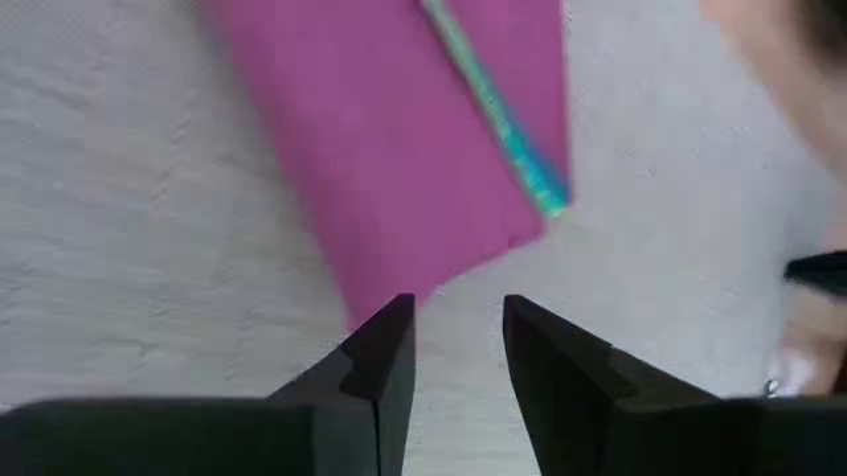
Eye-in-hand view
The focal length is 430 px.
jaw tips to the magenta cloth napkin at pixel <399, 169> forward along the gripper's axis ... 5.2 centimetres
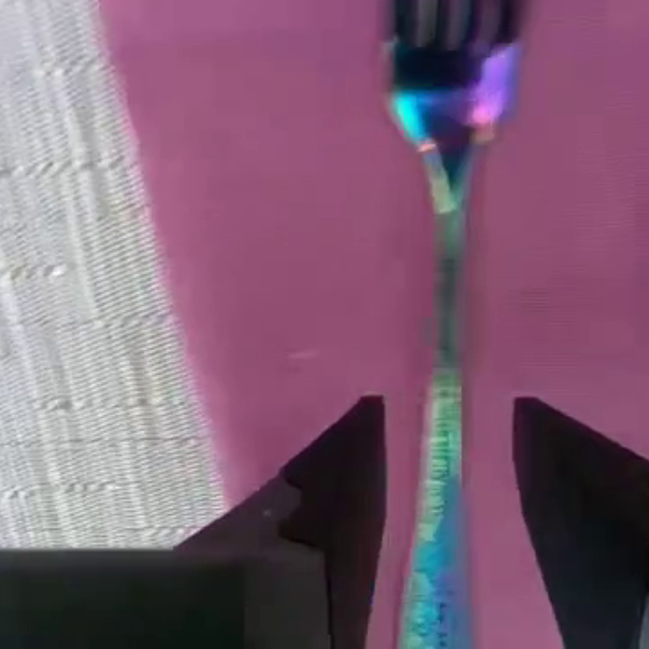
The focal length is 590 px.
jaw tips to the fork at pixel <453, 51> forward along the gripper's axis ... 2.4 centimetres
